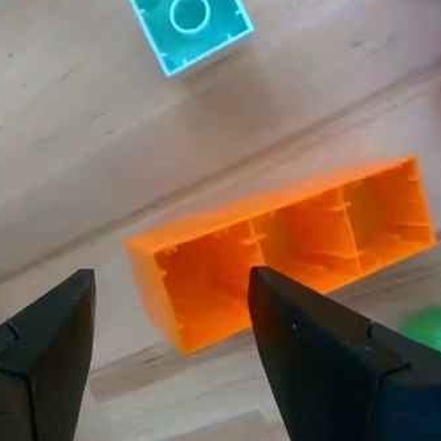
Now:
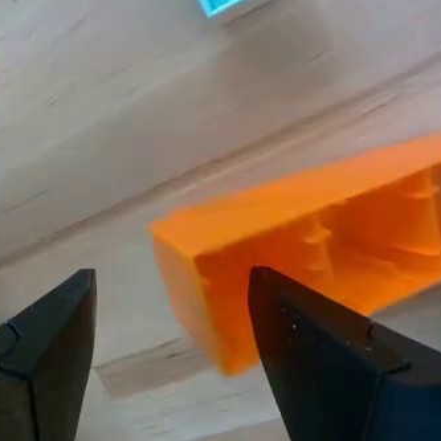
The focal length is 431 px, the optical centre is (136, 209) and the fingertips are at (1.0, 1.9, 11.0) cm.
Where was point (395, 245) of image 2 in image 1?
[320, 251]
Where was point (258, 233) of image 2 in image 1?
[205, 235]
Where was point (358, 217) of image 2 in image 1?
[288, 228]
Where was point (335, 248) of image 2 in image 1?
[270, 252]
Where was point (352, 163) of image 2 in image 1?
[292, 190]
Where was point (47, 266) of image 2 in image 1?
[39, 282]
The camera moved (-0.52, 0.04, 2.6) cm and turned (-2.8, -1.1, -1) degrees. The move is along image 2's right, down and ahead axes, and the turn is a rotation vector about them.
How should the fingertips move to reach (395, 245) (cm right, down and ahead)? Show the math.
Same point in image 1: (320, 251)
Lens distortion: small
With the camera's turn undone = (320, 251) rotated by (2.8, 1.1, 1) degrees = (329, 233)
Shift in x = 329 - 395 = -66 px
Pixels from centre = 329 - 136 = 193 px
Depth = (focal length * move right - pixels from centre * move ahead) / shift = (431 * (-0.52) - 193 * 2.6) / (-66) = (-224.12 - 501.8) / (-66) = -725.92 / (-66) = 11.0 cm
Right of the camera = (x - centre x) * depth / focal length = (395 - 136) * 11.0 / 431 = 6.6 cm
Down from the camera = (y - centre y) * depth / focal length = (245 - 209) * 11.0 / 431 = 0.9 cm
From the fingertips = (right, down, depth) - fingertips = (6.6, 0.9, 11.0) - (1.0, 1.9, 11.0) = (5.6, -1.0, 0.0) cm
Would closing now pinch that exact spot? no
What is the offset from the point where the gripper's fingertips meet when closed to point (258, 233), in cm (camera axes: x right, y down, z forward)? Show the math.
Same point in image 1: (205, 235)
Lens distortion: small
With the camera's turn undone = (205, 235) rotated by (2.8, 1.1, 1) degrees = (213, 215)
Shift in x = 213 - 258 = -45 px
Pixels from centre = 213 - 136 = 77 px
Depth = (focal length * move right - pixels from centre * move ahead) / shift = (431 * (-0.52) - 77 * 2.6) / (-45) = (-224.12 - 200.2) / (-45) = -424.32 / (-45) = 9.4 cm
Right of the camera = (x - centre x) * depth / focal length = (258 - 136) * 9.4 / 431 = 2.7 cm
Down from the camera = (y - centre y) * depth / focal length = (233 - 209) * 9.4 / 431 = 0.5 cm
From the fingertips = (right, down, depth) - fingertips = (2.7, 0.5, 9.4) - (1.0, 1.9, 11.0) = (1.7, -1.4, -1.6) cm
Would closing now pinch that exact spot? no
